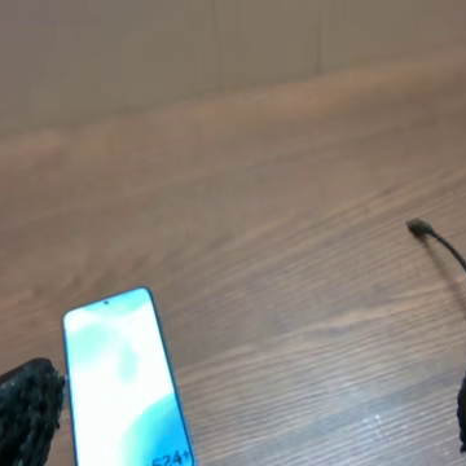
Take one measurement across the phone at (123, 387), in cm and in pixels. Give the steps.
True span ≈ 7.5 cm
Endpoints: (70, 402), (171, 375)
Span in the image = sqrt((171 - 70)^2 + (402 - 375)^2) = 105 px
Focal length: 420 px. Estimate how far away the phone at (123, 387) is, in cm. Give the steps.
Depth = focal length * true span / span in the image = 420 * 7.5 / 105 = 30.0 cm
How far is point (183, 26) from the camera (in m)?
0.508
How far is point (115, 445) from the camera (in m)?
0.282
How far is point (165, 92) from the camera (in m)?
0.558
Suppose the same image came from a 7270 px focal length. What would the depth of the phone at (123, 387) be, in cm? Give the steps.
Depth = focal length * true span / span in the image = 7270 * 7.5 / 105 = 519.3 cm
